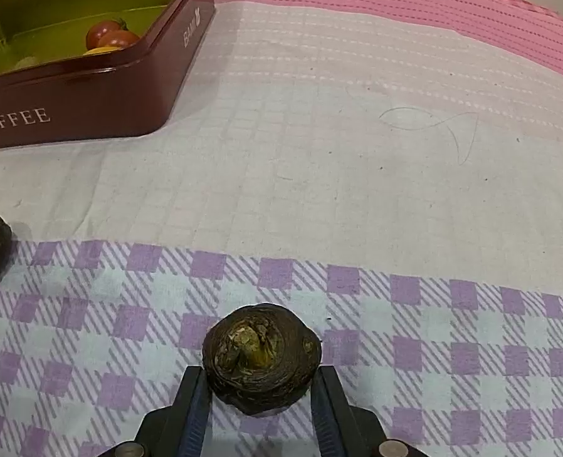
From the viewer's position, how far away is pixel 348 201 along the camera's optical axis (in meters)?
0.169

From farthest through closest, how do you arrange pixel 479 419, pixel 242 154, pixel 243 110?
pixel 243 110 → pixel 242 154 → pixel 479 419

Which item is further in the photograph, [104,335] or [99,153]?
[99,153]

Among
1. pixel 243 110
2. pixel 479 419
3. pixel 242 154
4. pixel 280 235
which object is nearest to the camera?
pixel 479 419

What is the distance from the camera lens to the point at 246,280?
0.145 meters

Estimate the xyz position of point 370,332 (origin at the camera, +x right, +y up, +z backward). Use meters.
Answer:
(0.033, -0.037, -0.135)

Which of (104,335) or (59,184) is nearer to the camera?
(104,335)

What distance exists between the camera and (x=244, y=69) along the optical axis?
8.93 inches

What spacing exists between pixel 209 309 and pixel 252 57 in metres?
0.172

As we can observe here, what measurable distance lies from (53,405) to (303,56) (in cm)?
23.8

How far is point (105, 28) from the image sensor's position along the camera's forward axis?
221 millimetres

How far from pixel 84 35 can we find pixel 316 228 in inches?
10.50

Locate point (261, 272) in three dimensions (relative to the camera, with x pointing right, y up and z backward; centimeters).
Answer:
(-0.8, -1.7, -14.7)

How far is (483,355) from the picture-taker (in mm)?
131

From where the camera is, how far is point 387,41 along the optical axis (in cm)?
26.0

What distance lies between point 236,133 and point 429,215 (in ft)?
0.332

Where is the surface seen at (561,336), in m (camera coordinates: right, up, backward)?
(0.126, -0.043, -0.135)

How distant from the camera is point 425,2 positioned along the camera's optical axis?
1.038 feet

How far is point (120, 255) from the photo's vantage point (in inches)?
5.86

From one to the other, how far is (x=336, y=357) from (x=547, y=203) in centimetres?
15.1

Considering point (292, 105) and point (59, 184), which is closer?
point (59, 184)

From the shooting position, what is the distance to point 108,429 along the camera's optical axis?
11.0cm

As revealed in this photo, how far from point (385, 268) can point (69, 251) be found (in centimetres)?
13.3
